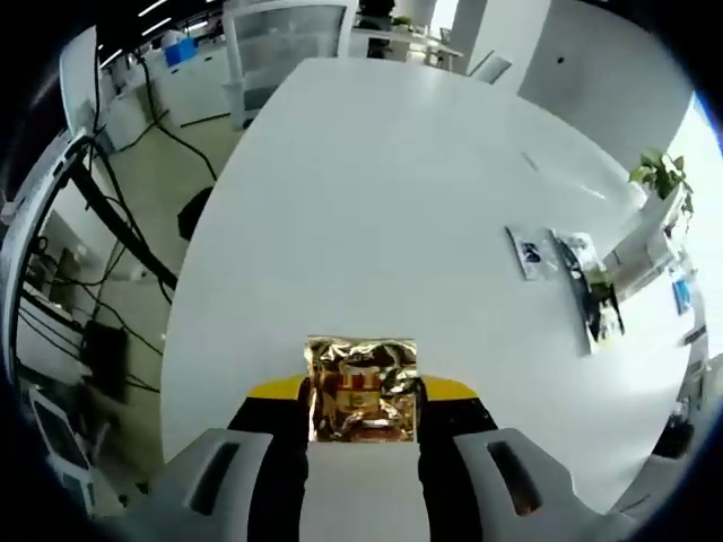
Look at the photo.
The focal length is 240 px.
Straight-line distance, the spot at (x=451, y=338) to the small gold foil packet at (x=364, y=388): 7.6 centimeters.
Judging by eye, the white tabletop at (x=384, y=192) is 21.2 centimeters from the camera.
The camera is separated from the small gold foil packet at (x=364, y=388) by 10.8 centimeters.
Compared with the spot at (x=451, y=338), the spot at (x=318, y=125) is farther from the lens by 11.3 centimeters.
From the lens, the spot at (x=556, y=248) is about 20.6 centimeters away.
The spot at (x=353, y=164) lies at roughly 22.9 centimeters from the camera.
